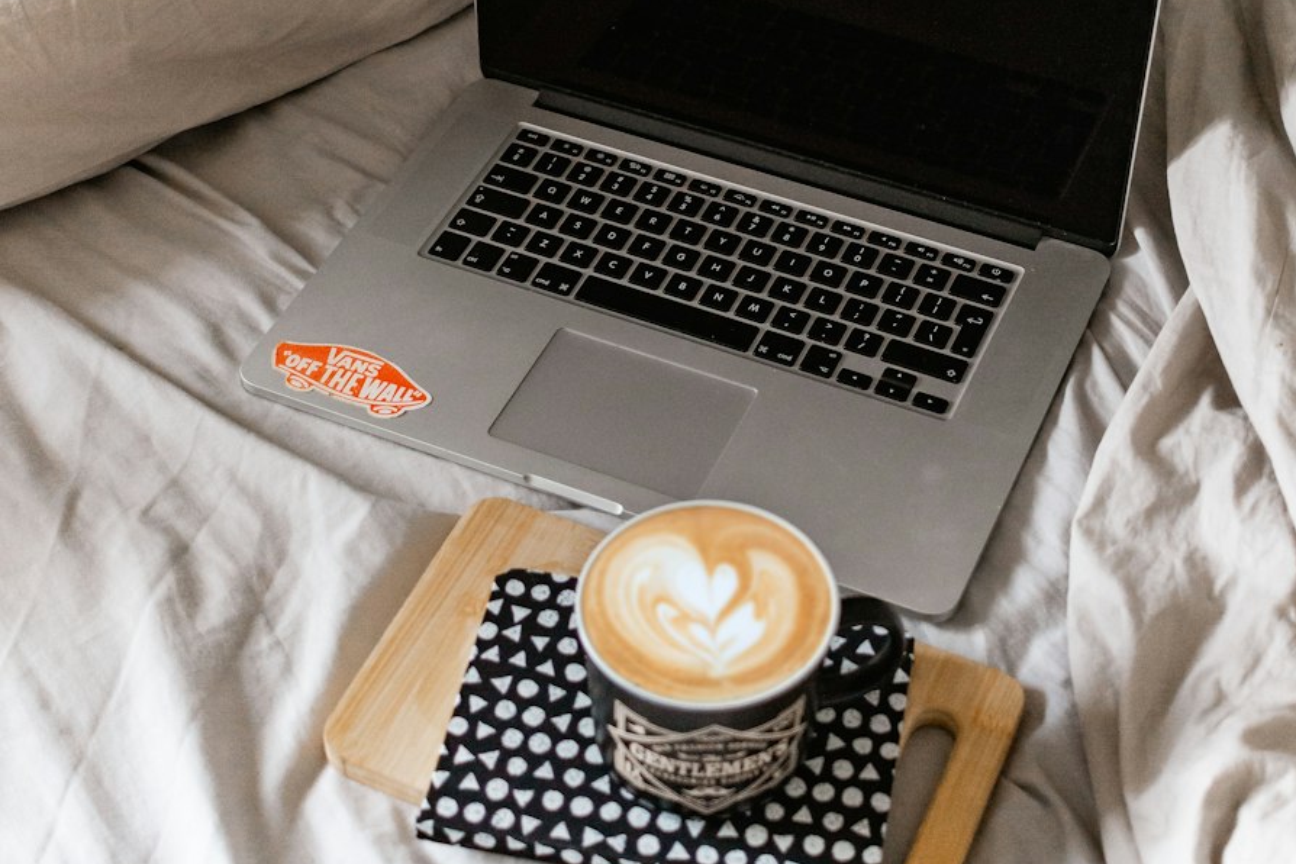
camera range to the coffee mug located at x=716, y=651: 44 inches
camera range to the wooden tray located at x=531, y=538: 50 inches
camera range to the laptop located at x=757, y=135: 57 inches
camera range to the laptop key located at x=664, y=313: 54 inches
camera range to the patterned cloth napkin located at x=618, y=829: 45 inches
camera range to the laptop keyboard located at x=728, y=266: 55 inches
